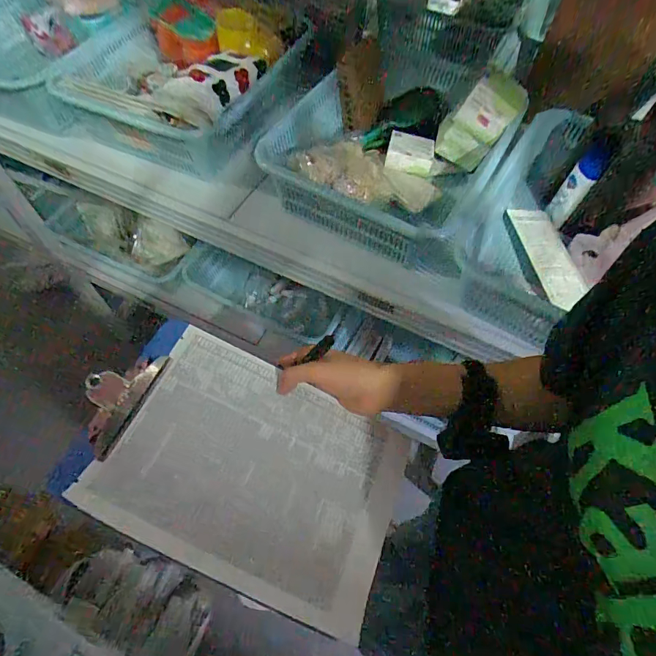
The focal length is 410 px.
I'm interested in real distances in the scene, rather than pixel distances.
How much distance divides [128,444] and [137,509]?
0.205 ft

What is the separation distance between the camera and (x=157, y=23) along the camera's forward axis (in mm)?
645

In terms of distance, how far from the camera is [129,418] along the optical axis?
418 millimetres

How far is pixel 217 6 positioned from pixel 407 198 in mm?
501

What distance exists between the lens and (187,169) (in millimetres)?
669

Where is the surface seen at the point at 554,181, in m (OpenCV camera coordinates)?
(0.362, -0.233, 0.658)

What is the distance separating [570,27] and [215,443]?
728 millimetres

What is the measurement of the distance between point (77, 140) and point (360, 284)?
520mm

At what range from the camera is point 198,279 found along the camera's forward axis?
1001 millimetres

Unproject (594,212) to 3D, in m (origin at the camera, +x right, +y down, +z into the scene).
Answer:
(0.404, -0.175, 0.624)

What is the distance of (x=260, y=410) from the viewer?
0.453 metres

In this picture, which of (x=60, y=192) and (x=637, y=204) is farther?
(x=60, y=192)

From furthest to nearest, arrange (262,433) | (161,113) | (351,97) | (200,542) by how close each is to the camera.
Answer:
(351,97) > (161,113) > (262,433) > (200,542)

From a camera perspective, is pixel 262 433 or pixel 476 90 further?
pixel 476 90

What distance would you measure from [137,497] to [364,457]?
0.232 meters

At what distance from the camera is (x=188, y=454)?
0.426 meters

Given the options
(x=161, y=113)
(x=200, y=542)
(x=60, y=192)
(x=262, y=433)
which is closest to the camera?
(x=200, y=542)

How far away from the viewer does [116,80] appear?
2.221 feet

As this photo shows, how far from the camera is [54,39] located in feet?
2.359

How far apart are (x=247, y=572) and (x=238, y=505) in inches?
2.38

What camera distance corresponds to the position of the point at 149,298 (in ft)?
3.480

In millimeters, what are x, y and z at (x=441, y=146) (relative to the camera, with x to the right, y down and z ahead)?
(186, -298, 678)

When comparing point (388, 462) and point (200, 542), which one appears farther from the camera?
point (388, 462)
